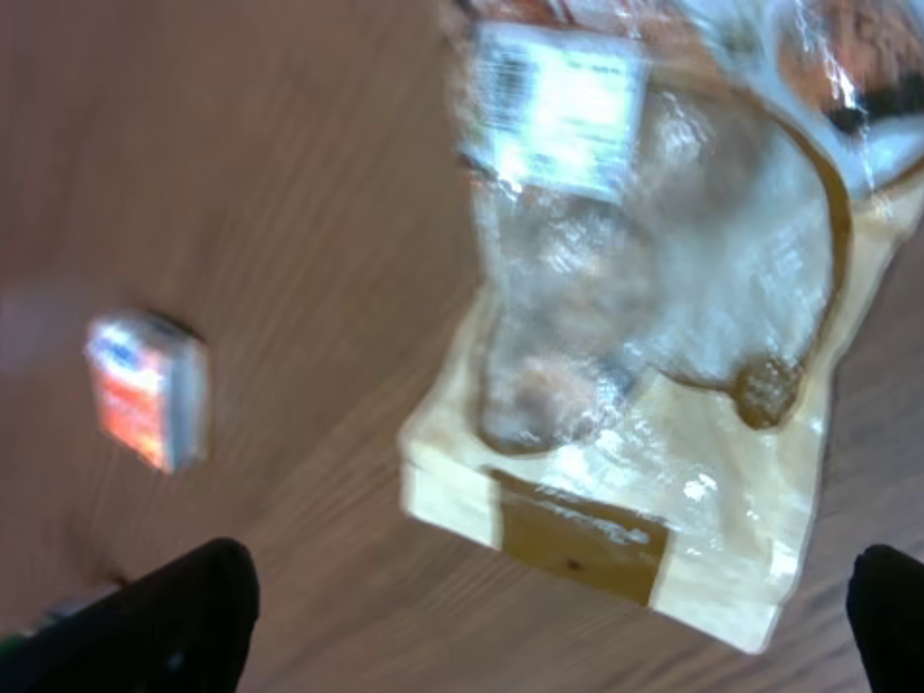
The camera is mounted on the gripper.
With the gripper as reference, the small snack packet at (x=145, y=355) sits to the left.
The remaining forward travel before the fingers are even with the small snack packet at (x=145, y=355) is 20.7 centimetres.
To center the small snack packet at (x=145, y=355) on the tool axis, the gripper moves 20.8 centimetres left and 6.3 centimetres down.
